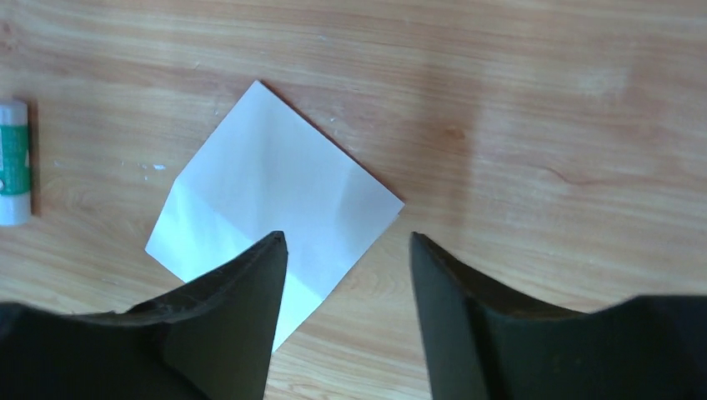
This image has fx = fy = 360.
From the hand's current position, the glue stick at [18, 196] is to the left.
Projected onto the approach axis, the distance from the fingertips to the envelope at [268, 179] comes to 0.058 m.
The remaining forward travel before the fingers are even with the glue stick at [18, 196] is 0.070 m.
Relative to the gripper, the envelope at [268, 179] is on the left.
